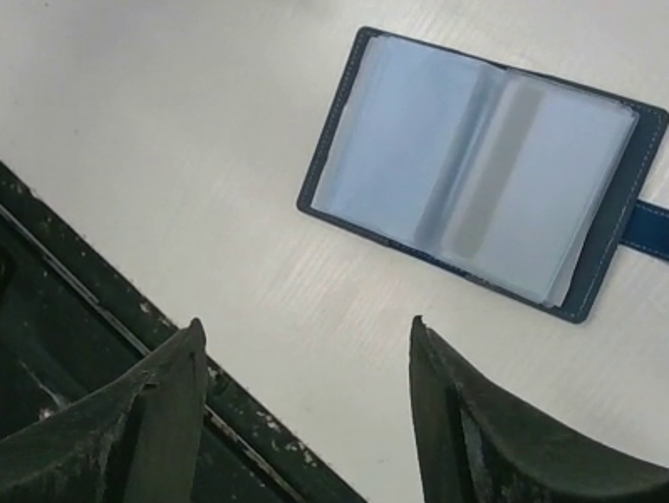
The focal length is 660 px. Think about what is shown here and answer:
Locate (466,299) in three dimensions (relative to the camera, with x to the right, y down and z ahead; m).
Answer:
(0.066, 0.024, 0.328)

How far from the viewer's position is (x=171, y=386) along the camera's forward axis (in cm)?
11.6

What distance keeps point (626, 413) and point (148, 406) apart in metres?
0.26

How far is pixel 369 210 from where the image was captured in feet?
1.11

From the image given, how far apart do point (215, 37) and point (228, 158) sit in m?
0.07

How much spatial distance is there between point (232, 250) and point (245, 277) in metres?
0.02

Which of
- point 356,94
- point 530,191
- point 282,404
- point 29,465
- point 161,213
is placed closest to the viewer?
point 29,465

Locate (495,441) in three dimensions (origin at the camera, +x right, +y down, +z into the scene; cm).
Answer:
(2.0, 2.4, 8.3)

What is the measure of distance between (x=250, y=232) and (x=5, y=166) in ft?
0.67

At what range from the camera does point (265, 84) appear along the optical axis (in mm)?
373

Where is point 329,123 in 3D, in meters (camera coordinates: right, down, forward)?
(-0.003, -0.069, 0.353)

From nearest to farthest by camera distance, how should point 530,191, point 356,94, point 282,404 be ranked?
1. point 530,191
2. point 356,94
3. point 282,404

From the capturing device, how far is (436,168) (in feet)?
1.06

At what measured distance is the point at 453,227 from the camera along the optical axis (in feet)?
1.05

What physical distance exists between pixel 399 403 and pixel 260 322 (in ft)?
0.30

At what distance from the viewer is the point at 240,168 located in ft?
1.25

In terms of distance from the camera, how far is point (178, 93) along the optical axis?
0.40 meters

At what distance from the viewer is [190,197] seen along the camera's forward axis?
1.293ft

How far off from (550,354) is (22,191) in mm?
358

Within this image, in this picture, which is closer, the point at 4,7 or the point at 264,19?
the point at 264,19

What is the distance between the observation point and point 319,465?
361 millimetres

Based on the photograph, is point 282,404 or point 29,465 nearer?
point 29,465
